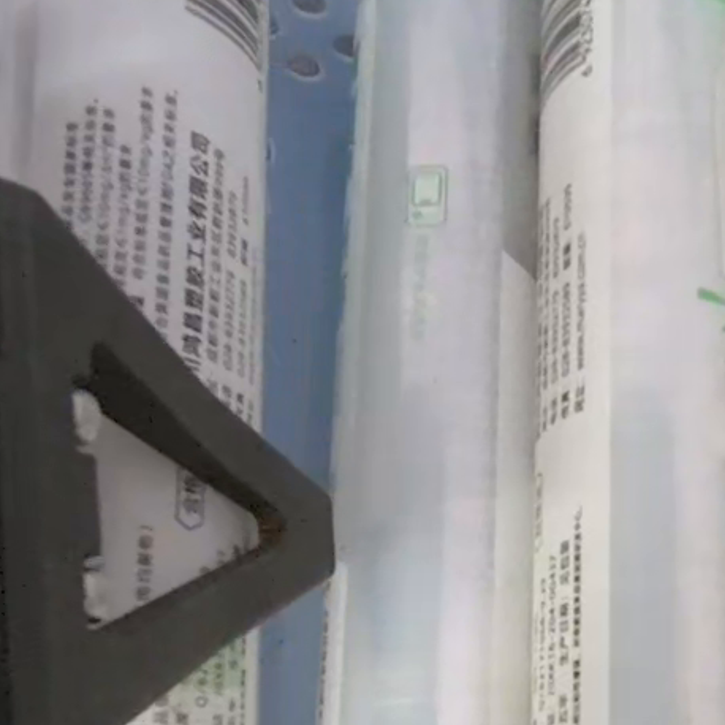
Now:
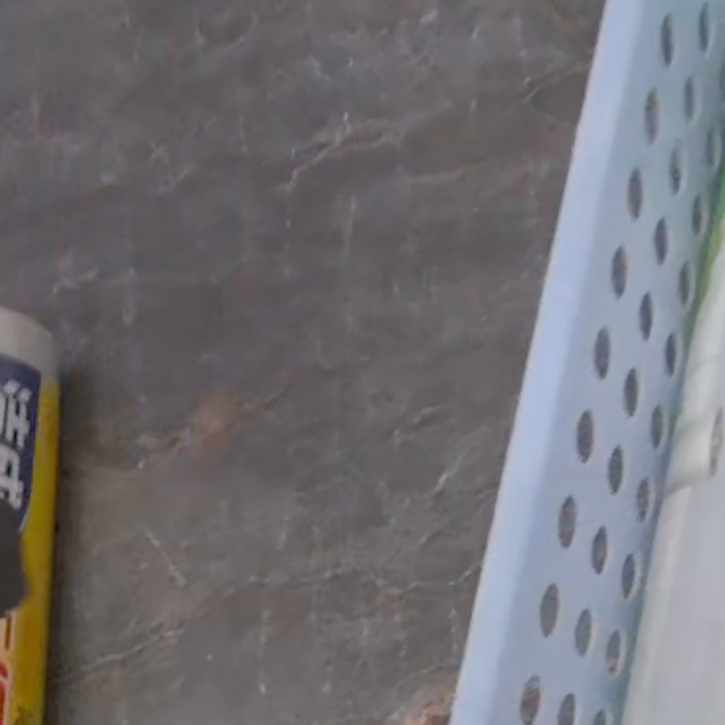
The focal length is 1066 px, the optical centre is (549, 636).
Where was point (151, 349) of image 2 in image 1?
out of view
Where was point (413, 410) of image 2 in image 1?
hidden
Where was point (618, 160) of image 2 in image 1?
hidden
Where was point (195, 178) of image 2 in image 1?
out of view
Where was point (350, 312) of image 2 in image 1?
hidden
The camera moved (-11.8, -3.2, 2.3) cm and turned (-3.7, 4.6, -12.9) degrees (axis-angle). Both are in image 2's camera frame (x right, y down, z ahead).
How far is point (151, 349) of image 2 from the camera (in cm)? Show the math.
Match in image 1: out of view, so can't triangulate
Estimated depth ≈ 32.1 cm
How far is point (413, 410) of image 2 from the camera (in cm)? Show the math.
Match in image 1: hidden, so can't triangulate
Estimated depth ≈ 28.2 cm
